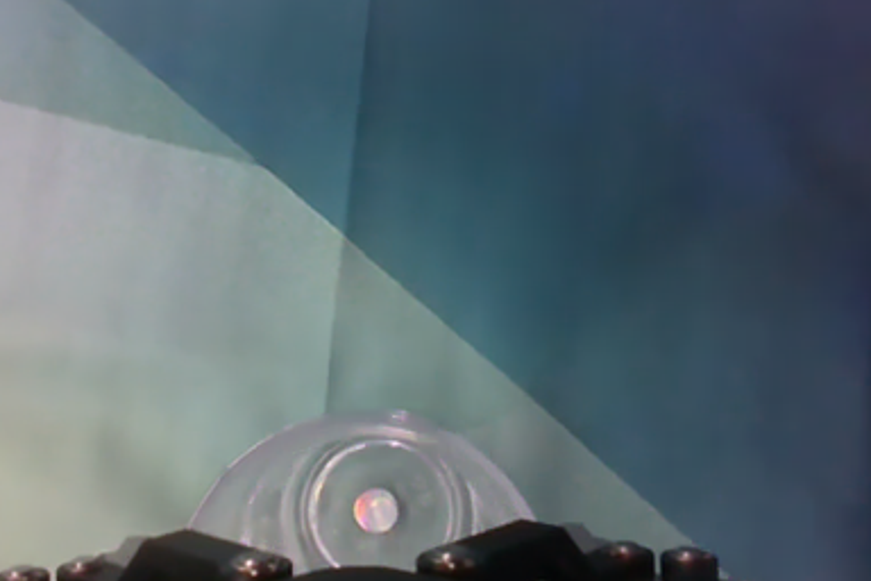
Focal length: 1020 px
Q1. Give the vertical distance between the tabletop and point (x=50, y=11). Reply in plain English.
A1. It's 0 millimeters up.

